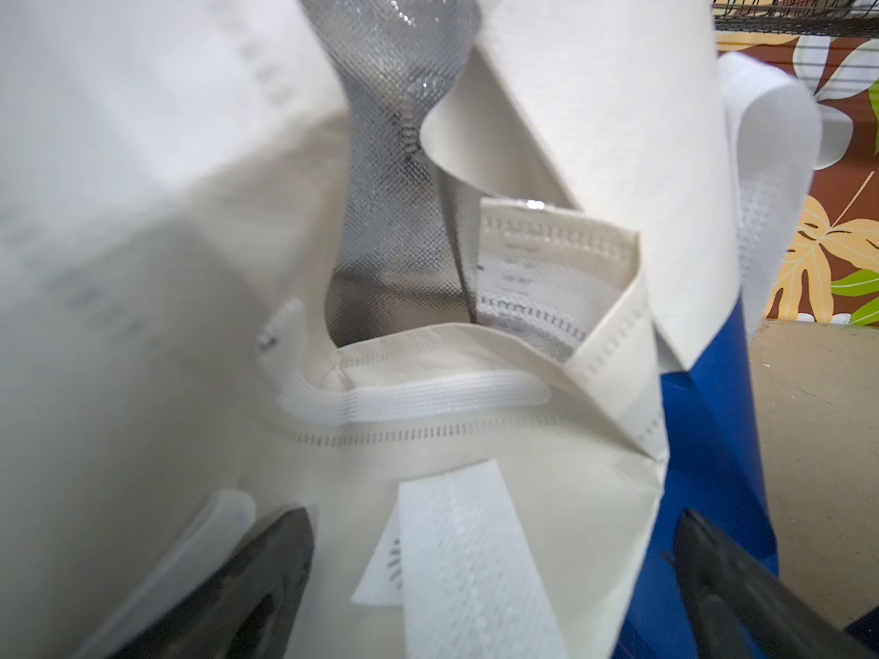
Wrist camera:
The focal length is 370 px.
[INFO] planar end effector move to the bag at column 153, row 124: Left 4.4 cm, up 8.8 cm.
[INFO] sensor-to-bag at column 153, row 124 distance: 4.7 cm.
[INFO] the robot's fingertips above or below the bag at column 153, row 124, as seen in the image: Below.
